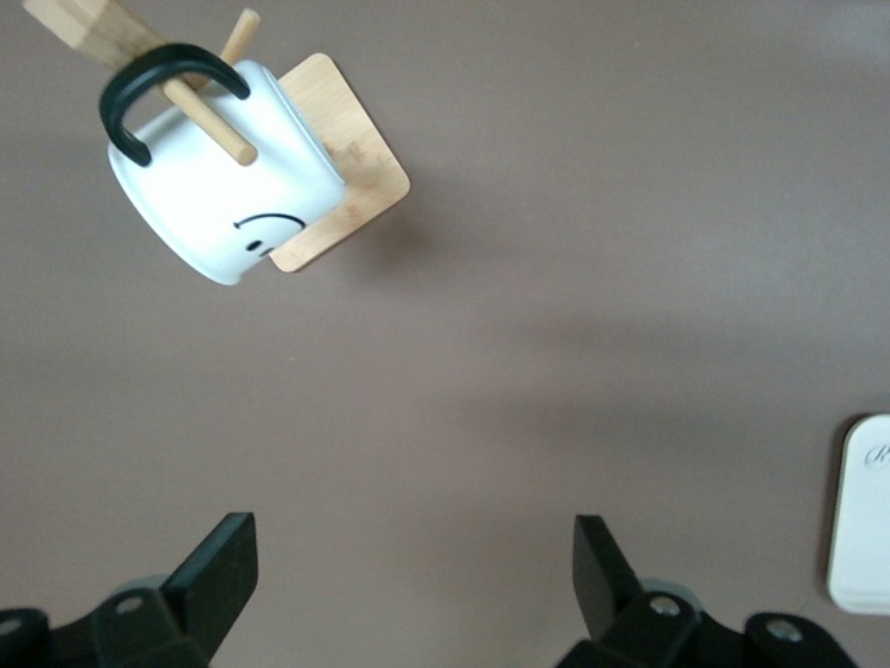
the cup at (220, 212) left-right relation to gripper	left
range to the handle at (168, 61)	0.220 m
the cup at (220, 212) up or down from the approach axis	up
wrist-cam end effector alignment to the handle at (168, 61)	left 0.105 m, up 0.171 m
